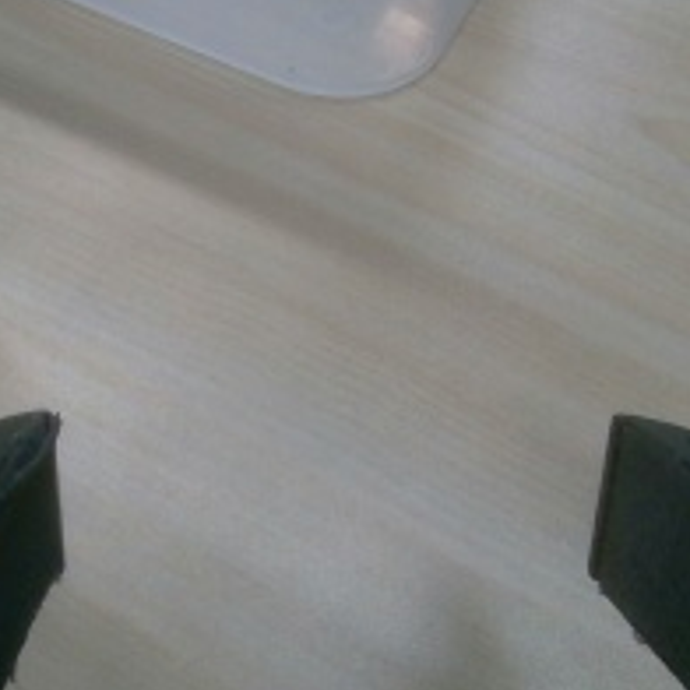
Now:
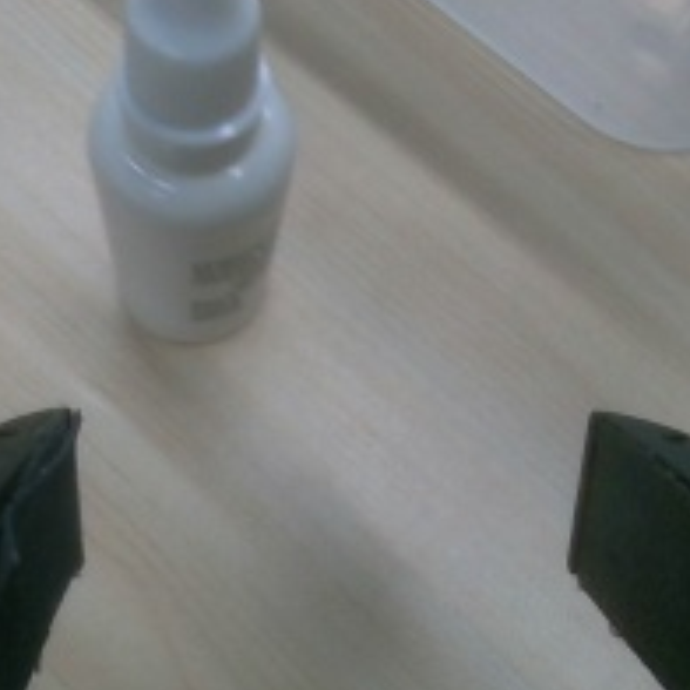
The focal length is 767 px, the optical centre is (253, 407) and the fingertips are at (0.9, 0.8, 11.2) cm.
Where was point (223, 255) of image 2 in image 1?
out of view
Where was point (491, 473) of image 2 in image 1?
[240, 437]
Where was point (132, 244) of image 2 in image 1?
out of view
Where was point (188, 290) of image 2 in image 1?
out of view
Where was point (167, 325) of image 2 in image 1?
out of view
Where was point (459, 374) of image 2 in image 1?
[189, 344]
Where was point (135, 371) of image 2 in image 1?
out of view
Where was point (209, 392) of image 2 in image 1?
out of view
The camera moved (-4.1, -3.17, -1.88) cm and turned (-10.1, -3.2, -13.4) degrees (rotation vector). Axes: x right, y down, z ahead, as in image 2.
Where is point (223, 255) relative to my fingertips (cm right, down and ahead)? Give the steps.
Match in image 1: out of view, so can't triangulate
Depth by eye ≈ 11.9 cm
Right of the camera = (x − centre x) × depth ÷ focal length = (223 − 253) × 11.9 ÷ 767 = -0.5 cm
Down from the camera = (y − centre y) × depth ÷ focal length = (255 − 407) × 11.9 ÷ 767 = -2.4 cm
From the fingertips = (right, down, depth) − fingertips = (-0.5, -2.4, 11.9) − (0.9, 0.8, 11.2) = (-1.4, -3.2, 0.7) cm
Between the fingers? no
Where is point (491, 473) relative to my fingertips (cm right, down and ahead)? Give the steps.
Match in image 1: (240, 437)
Lens distortion: small
Without the rotation = (240, 437) rotated by (10.1, 3.2, 13.4) degrees = (292, 303)
Disparity in x = 292 − 491 = -199 px
Pixels from centre = 292 − 253 = 39 px
Depth = (focal length × move right − pixels from centre × move ahead) ÷ disparity = (767 × (-4.1) − 39 × (-1.88)) ÷ (-199) = (-3144.7 − (-73.32)) ÷ (-199) = -3071.38 ÷ (-199) = 15.4 cm
Right of the camera = (x − centre x) × depth ÷ focal length = (491 − 253) × 15.4 ÷ 767 = 4.8 cm
Down from the camera = (y − centre y) × depth ÷ focal length = (473 − 407) × 15.4 ÷ 767 = 1.3 cm
From the fingertips = (right, down, depth) − fingertips = (4.8, 1.3, 15.4) − (0.9, 0.8, 11.2) = (3.9, 0.5, 4.2) cm
Between the fingers? no
